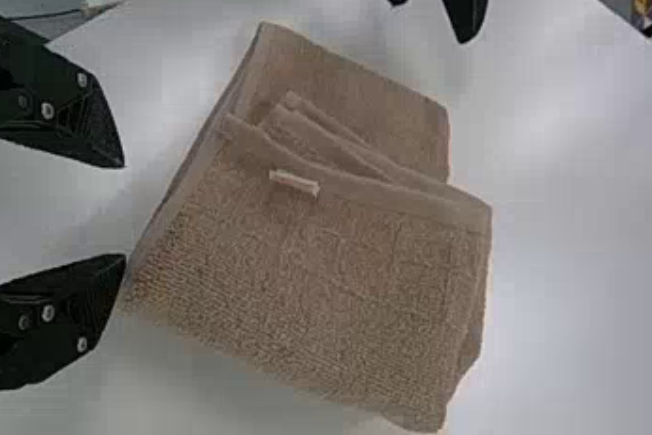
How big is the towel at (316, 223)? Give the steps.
Actual size: about 20.2 cm
Endpoints: (187, 160), (483, 305)
Size in pixels = sqrt((483 - 187)^2 + (305 - 160)^2) = 330 px
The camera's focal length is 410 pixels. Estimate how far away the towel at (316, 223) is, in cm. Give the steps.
Depth = focal length * actual size / size in pixels = 410 * 20.2 / 330 = 25.1 cm
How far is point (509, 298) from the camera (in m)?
0.302
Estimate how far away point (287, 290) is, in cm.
21.9
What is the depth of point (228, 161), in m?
0.246
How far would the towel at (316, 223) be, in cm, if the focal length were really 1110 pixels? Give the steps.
Depth = focal length * actual size / size in pixels = 1110 * 20.2 / 330 = 67.9 cm
